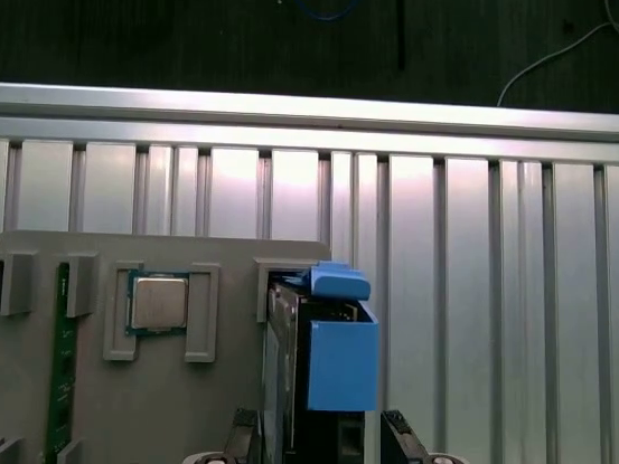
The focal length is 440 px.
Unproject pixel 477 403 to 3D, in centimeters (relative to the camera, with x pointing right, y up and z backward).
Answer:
(11.3, -11.5, -29.9)

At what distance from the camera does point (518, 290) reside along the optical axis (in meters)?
0.310

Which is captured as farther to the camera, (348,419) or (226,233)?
(226,233)

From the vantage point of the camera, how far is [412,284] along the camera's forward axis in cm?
29.9

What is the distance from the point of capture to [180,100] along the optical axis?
286 mm

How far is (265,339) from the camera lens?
265 mm

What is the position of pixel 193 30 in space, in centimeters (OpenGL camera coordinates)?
(-29.5, 51.0, -110.9)

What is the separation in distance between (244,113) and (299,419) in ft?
0.692

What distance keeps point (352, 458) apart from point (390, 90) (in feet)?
3.722

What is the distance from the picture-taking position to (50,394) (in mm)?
235

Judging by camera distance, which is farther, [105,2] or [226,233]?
[105,2]

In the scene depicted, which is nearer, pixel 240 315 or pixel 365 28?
pixel 240 315

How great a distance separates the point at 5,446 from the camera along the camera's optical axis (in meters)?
0.241

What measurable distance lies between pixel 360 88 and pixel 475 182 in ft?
2.970

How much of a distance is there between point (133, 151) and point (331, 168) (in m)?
0.129

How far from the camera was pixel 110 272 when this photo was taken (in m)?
0.259

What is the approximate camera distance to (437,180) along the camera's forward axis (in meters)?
0.311
